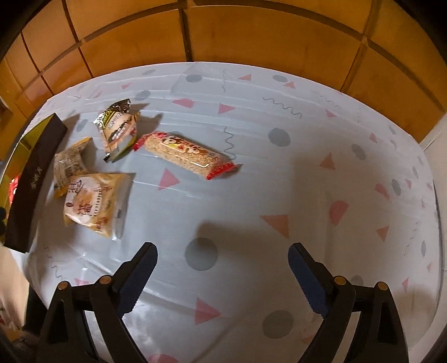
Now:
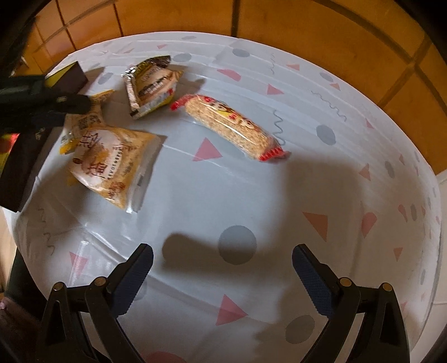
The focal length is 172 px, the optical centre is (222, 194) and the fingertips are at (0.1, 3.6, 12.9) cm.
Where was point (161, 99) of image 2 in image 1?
[126, 142]
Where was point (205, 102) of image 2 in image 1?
[159, 138]
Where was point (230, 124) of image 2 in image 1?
[180, 154]
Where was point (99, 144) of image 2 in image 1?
[83, 189]
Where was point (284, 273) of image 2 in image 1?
[250, 274]
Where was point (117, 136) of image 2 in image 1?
[96, 181]
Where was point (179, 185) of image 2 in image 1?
[149, 212]
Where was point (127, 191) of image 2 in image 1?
[110, 223]
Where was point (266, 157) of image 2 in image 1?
[213, 175]
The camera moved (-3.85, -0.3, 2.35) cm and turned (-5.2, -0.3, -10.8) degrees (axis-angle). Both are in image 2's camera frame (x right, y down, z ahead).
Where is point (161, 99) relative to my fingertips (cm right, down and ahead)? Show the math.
Match in image 1: (126, 142)
Lens distortion: too large to triangulate
Estimated depth ≈ 15.1 cm
Right of the camera ≈ -6.3 cm
Down from the camera ≈ -9.8 cm
From the fingertips = (right, down, depth) − fingertips = (-6.3, -9.8, 15.1) − (0.1, 3.6, 12.9) = (-6.4, -13.4, 2.2) cm
If I closed now, would that point be between the fingertips? no
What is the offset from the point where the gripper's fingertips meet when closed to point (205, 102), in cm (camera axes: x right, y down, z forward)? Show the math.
Match in image 1: (159, 138)
Lens distortion: too large to triangulate
Estimated depth ≈ 14.2 cm
Right of the camera ≈ -1.5 cm
Down from the camera ≈ -8.5 cm
From the fingertips = (right, down, depth) − fingertips = (-1.5, -8.5, 14.2) − (0.1, 3.6, 12.9) = (-1.6, -12.1, 1.3) cm
If I closed now, would that point be between the fingertips? no
